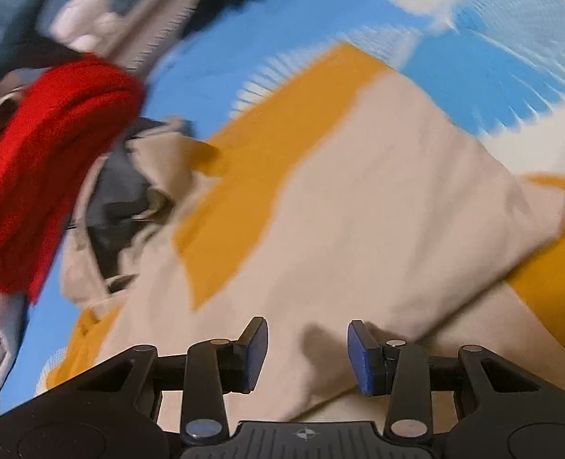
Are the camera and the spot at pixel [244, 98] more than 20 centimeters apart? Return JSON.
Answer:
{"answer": true}
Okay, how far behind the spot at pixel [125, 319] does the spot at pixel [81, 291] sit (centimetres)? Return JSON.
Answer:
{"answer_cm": 5.8}
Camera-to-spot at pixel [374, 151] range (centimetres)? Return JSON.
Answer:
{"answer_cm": 20.9}
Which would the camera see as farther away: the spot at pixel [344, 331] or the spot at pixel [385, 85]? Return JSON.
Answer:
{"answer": "spot at pixel [385, 85]"}
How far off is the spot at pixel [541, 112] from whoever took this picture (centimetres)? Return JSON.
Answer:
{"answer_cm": 18.7}
